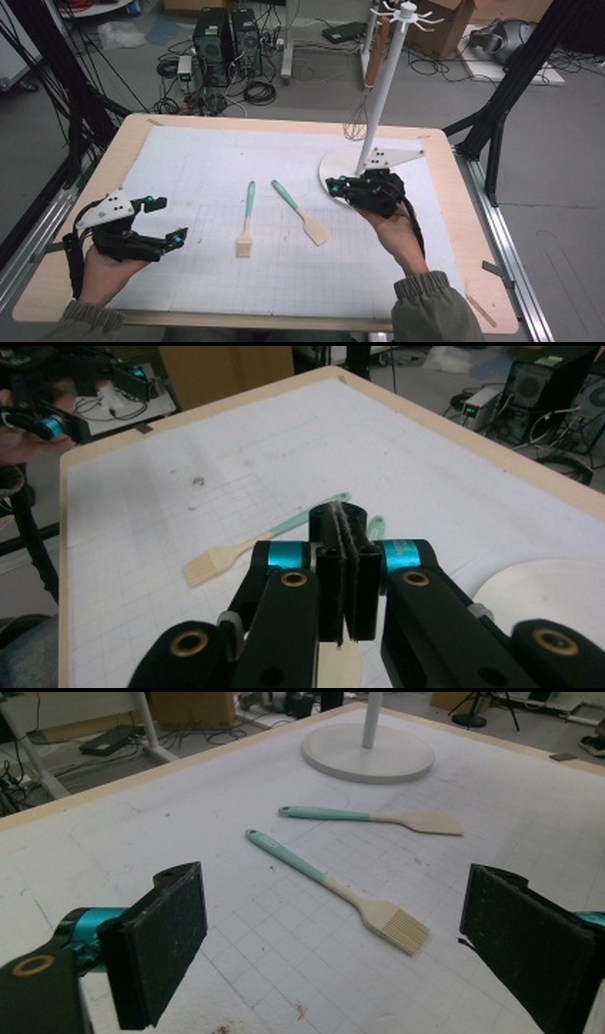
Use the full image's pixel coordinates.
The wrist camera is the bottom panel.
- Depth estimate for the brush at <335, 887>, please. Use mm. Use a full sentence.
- In this image, the depth of the brush at <335, 887> is roughly 274 mm.
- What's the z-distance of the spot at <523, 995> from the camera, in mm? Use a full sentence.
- The spot at <523, 995> appears at a camera distance of 72 mm.
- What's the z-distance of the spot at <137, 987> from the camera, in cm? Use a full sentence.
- The spot at <137, 987> has a depth from the camera of 6.1 cm.
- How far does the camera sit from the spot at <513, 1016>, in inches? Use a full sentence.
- From where the picture was taken, the spot at <513, 1016> is about 7.9 in away.
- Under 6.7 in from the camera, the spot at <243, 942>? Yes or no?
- No.
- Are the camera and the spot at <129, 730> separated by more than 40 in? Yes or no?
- Yes.
